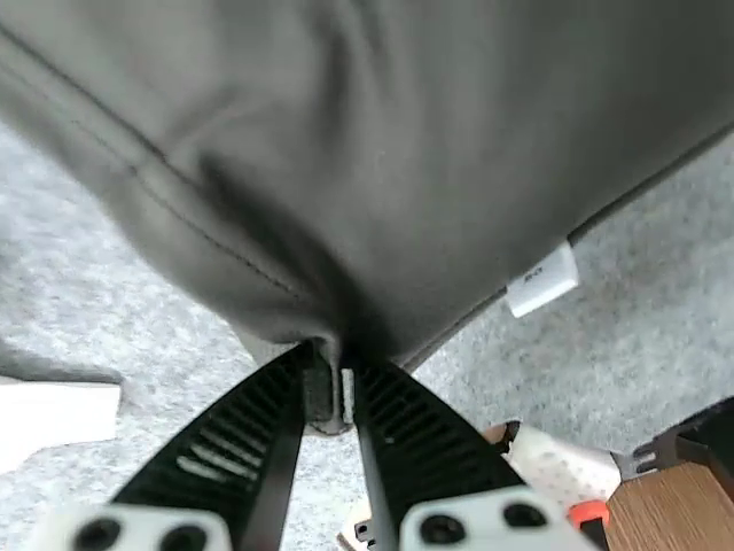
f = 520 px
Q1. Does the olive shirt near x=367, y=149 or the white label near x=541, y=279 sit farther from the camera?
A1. The white label

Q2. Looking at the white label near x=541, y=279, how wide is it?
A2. Approximately 13 millimeters

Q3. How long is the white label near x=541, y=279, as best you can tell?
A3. Approximately 26 millimeters

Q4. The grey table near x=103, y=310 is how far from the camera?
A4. Approximately 172 millimeters

